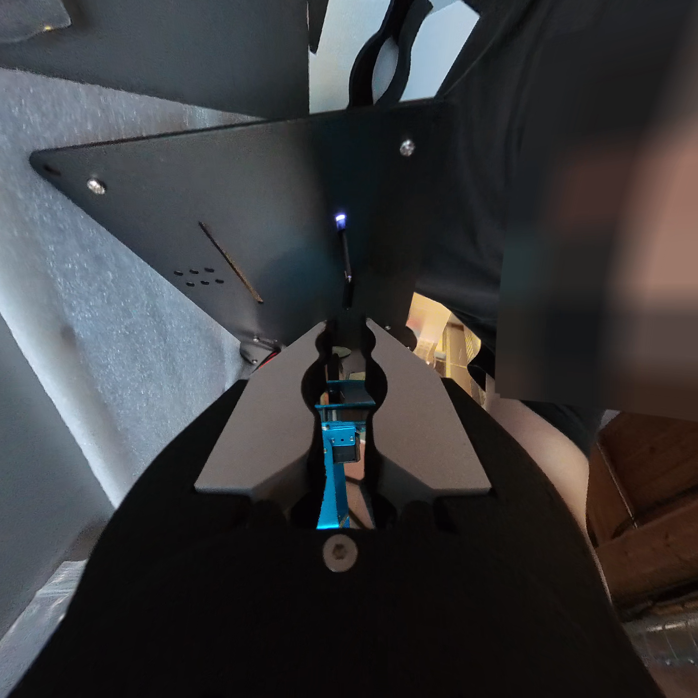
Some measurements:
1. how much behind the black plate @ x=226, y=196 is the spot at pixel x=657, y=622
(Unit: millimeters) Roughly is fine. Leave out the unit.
1276
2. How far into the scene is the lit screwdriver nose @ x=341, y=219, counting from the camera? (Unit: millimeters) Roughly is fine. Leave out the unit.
120
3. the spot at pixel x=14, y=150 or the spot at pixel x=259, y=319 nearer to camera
spot at pixel x=14, y=150
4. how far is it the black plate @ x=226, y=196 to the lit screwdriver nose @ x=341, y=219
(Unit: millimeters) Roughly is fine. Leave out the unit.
43
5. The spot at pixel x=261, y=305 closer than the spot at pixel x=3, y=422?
no
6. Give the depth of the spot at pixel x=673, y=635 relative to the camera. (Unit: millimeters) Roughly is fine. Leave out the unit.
1296
